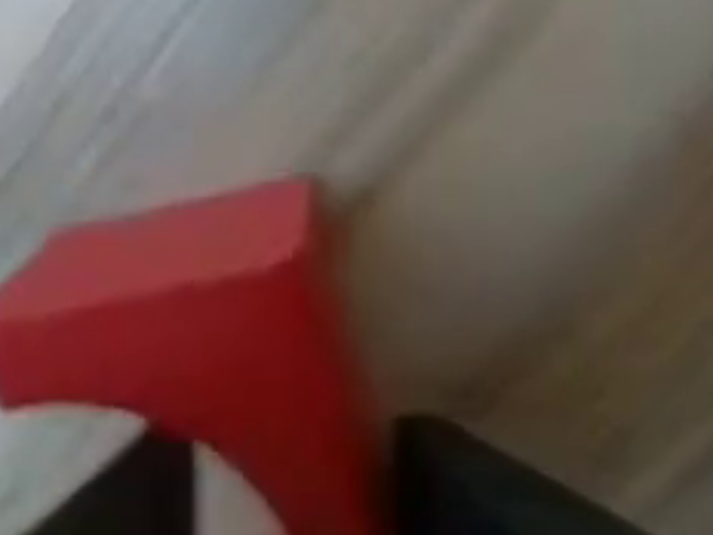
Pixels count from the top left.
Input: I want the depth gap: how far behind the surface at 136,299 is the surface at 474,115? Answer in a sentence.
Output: Taking the surface at 136,299 as the reference, the surface at 474,115 is farther away by 22 mm.
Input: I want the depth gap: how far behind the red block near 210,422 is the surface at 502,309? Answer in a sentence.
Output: Taking the red block near 210,422 as the reference, the surface at 502,309 is farther away by 24 mm.
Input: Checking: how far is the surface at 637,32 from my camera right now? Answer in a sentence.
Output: The surface at 637,32 appears at a camera distance of 103 mm.
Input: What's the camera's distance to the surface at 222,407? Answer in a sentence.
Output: The z-distance from the camera to the surface at 222,407 is 87 mm.
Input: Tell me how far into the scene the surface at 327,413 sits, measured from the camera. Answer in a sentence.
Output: From the look of it, the surface at 327,413 is 89 mm from the camera.
